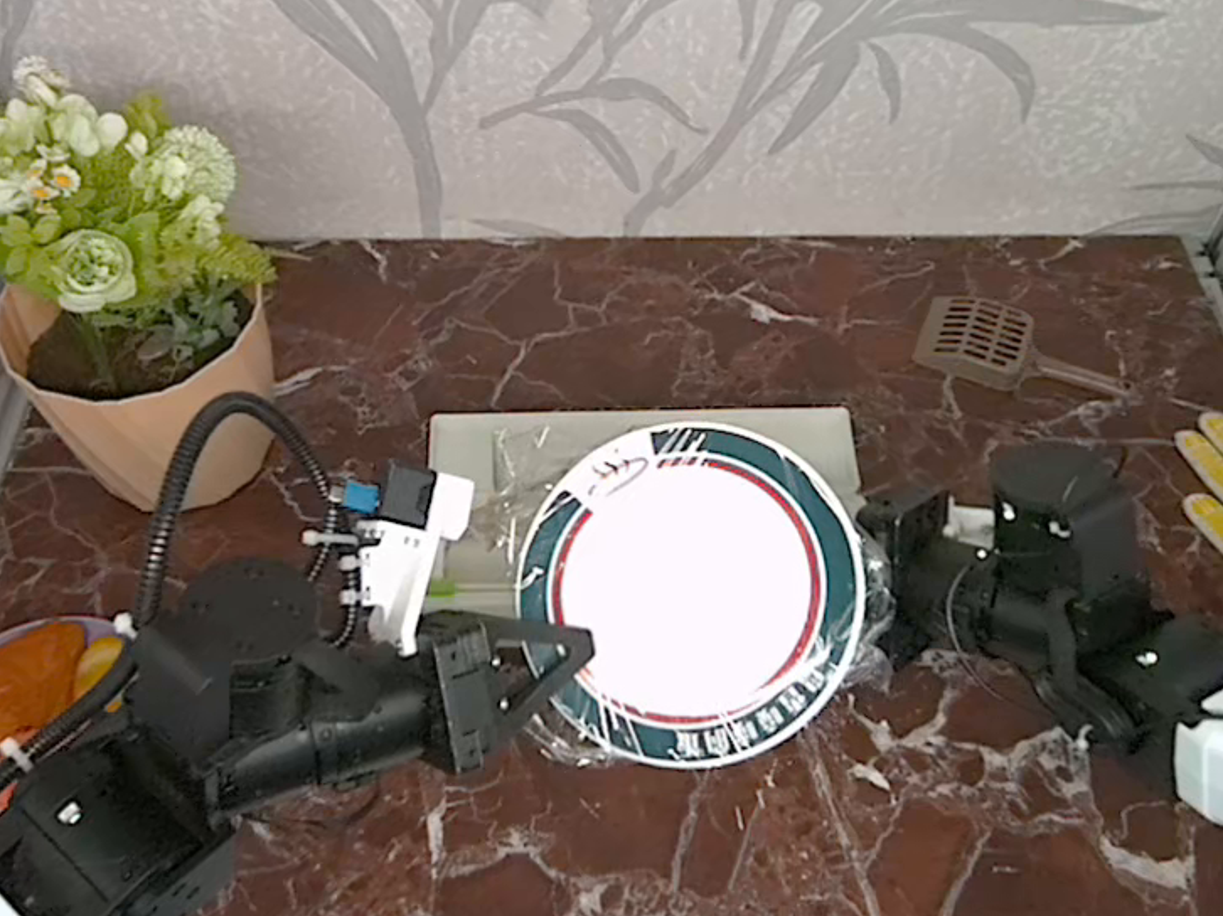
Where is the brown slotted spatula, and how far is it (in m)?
(977, 339), 1.132 m
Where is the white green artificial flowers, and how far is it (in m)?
(85, 207), 0.854 m
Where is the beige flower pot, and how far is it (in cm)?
(105, 386), 97.0 cm
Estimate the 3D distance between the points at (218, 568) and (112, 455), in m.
0.464
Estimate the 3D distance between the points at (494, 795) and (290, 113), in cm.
63.9
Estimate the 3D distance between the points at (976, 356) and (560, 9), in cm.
48.1
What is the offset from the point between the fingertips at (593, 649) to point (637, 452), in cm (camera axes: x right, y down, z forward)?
2.3, -10.4, -0.7
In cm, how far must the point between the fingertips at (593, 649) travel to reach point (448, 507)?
11.2
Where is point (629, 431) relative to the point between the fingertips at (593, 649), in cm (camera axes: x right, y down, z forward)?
1.8, -11.4, -0.7
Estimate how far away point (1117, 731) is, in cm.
59.7
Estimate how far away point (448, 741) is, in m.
0.562
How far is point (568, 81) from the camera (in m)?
1.134
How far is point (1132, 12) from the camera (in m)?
1.076
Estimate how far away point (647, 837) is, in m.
0.870
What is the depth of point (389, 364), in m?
1.140
